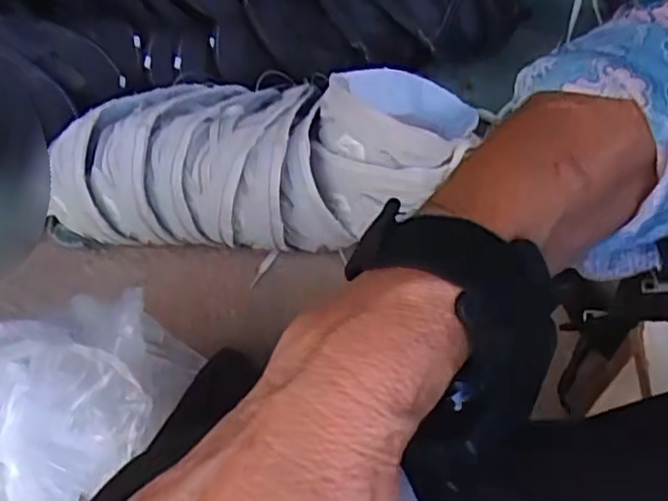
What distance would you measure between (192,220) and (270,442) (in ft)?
1.62

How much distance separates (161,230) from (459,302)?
0.51m

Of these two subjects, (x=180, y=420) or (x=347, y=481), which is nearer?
(x=347, y=481)

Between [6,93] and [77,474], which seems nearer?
[77,474]

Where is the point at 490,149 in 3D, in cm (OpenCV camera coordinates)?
(5.2, -3.4, 23.4)

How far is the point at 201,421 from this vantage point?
446 mm

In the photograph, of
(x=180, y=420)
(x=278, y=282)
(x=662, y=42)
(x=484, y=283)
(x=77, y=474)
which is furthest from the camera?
(x=278, y=282)

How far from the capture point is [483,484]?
0.805 ft

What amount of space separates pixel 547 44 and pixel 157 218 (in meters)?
0.48

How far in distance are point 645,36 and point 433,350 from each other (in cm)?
12.8

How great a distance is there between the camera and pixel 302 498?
0.568 ft

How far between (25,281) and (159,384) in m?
0.33

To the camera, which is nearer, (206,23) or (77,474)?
(77,474)

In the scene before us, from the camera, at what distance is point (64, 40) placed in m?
0.71

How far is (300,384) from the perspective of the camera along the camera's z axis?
192 mm

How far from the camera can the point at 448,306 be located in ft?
0.66

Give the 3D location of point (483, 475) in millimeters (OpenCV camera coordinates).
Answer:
(52, 79, 247)

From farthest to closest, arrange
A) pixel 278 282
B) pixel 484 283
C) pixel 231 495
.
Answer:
pixel 278 282 → pixel 484 283 → pixel 231 495

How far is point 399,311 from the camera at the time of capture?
0.650 feet

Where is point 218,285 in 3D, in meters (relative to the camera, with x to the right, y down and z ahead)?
(-0.114, 0.035, 0.698)

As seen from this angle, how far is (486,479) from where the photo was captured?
247mm

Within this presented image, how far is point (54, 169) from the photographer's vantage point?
2.143ft

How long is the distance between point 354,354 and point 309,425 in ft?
0.07
